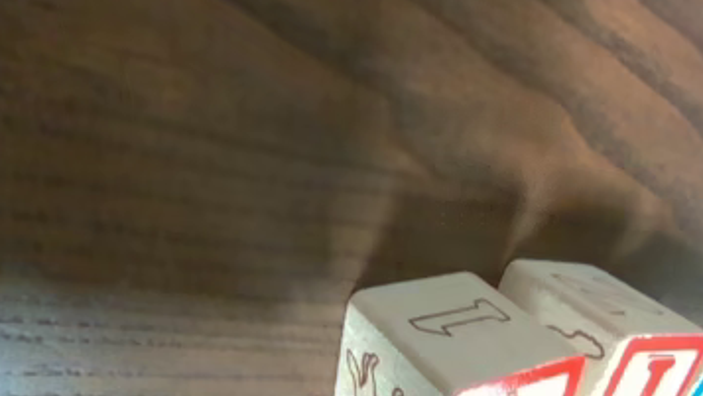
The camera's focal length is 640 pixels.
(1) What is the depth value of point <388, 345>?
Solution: 105 mm.
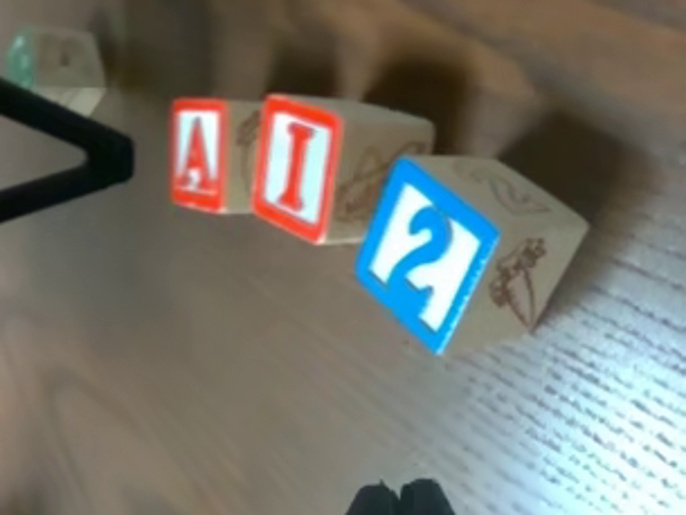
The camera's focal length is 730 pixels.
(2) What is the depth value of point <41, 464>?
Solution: 427 mm.
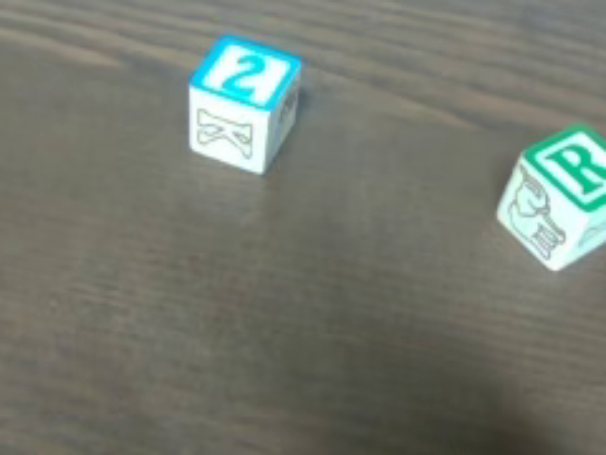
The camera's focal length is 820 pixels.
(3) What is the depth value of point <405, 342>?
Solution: 247 mm.
